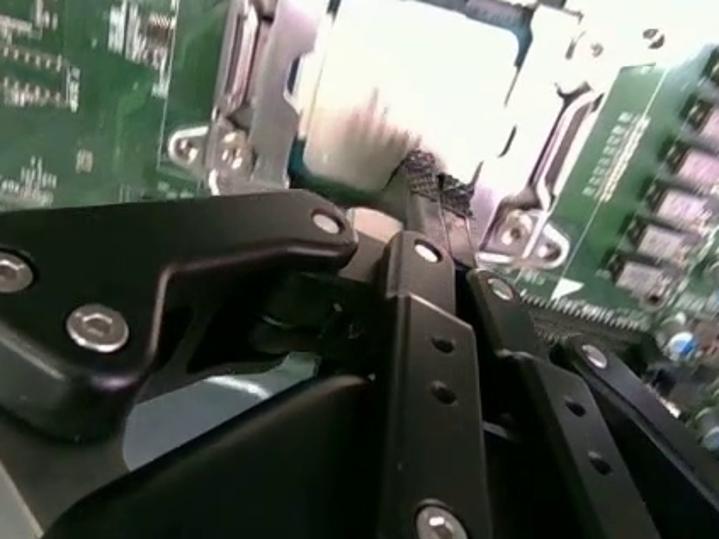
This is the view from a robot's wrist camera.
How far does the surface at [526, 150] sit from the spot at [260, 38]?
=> 6.3 centimetres.
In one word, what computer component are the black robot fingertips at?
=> Processor
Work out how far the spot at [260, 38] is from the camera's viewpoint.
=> 14.4 centimetres.
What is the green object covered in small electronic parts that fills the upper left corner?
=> It is a circuit board.
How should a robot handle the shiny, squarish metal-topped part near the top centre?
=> Grip it gently by its edges and lift it straight up, without touching the contacts underneath.
